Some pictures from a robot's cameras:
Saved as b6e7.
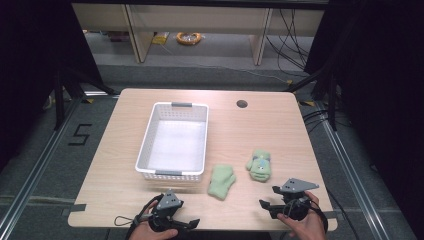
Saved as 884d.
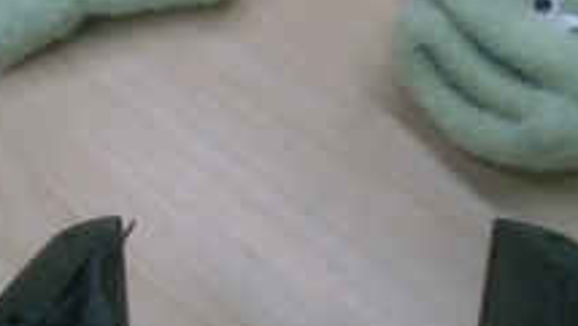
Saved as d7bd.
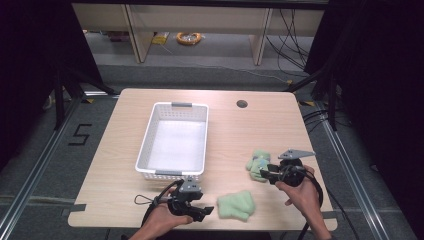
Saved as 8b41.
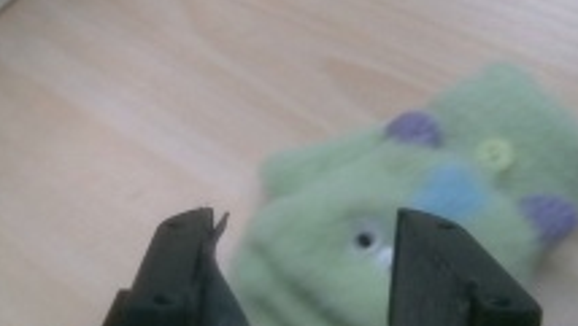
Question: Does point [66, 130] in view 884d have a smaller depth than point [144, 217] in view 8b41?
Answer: yes

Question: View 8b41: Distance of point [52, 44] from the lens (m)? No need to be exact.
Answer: 0.24

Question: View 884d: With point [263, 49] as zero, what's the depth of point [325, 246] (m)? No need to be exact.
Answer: -0.04

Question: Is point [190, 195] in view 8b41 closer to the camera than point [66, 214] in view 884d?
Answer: no

